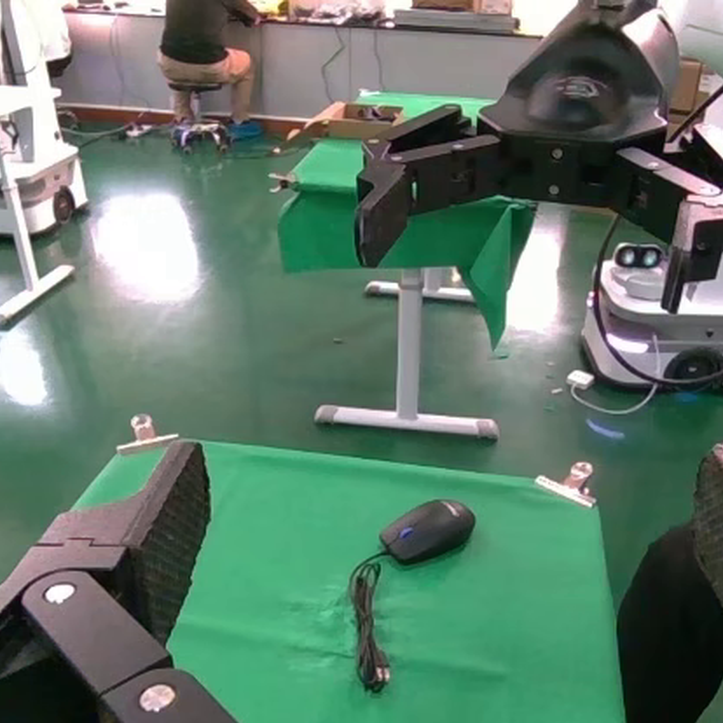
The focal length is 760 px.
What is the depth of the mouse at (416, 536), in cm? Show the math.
Actual size ≈ 11.0 cm
Opposite edges: (386, 552), (470, 510)
Apparent size = √((470 − 386)² + (552 − 510)²) = 94 px
Distance from the camera = focal length × actual size ÷ apparent size = 760 × 11.0 ÷ 94 = 88.9 cm
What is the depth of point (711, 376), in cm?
271.2
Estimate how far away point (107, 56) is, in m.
5.329
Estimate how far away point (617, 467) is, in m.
2.391
